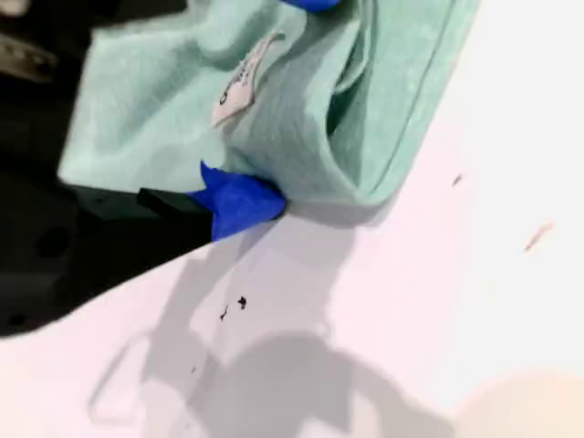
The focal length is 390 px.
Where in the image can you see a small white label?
(242, 78)

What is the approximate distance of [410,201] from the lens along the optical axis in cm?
11.0

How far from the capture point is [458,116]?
11.1 cm

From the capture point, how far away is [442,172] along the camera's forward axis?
0.109 meters
